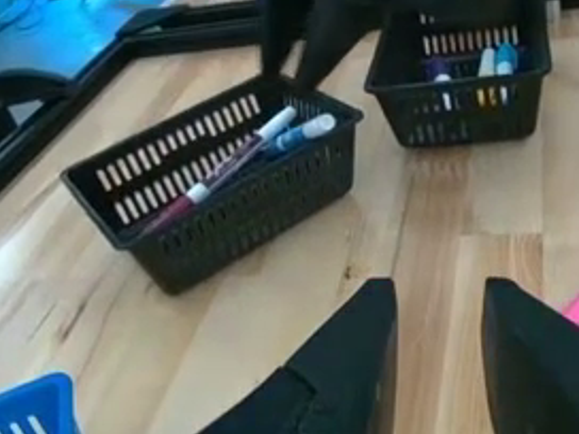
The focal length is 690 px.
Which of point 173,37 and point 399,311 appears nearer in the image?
point 399,311

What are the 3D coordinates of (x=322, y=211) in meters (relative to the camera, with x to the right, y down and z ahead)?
(0.021, -0.003, 0.420)

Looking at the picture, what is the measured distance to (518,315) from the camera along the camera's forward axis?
0.088m

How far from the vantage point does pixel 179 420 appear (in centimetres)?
32.4

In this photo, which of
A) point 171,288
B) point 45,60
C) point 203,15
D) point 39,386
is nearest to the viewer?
point 39,386

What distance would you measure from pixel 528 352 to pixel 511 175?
0.337 meters

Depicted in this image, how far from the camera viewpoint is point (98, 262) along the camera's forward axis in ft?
1.456

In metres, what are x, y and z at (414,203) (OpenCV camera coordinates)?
(0.074, -0.008, 0.402)

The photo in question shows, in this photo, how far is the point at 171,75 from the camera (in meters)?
0.655

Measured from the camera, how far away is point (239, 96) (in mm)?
471

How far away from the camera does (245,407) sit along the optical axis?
67mm

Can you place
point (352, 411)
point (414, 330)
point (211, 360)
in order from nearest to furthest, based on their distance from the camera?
1. point (352, 411)
2. point (414, 330)
3. point (211, 360)

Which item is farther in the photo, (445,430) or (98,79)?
(98,79)

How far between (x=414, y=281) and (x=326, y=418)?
29.2 centimetres

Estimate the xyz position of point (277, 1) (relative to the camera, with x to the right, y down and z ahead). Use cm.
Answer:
(-0.5, -11.1, 35.6)

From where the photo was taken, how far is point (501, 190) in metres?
0.388

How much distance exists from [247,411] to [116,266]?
38.1cm

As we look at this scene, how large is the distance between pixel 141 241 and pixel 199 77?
31.4 cm

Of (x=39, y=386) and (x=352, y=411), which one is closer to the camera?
(x=352, y=411)

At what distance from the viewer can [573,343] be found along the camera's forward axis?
7.8 centimetres

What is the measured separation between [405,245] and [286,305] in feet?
0.237

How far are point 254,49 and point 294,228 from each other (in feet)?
0.985

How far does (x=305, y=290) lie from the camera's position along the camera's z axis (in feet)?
1.213
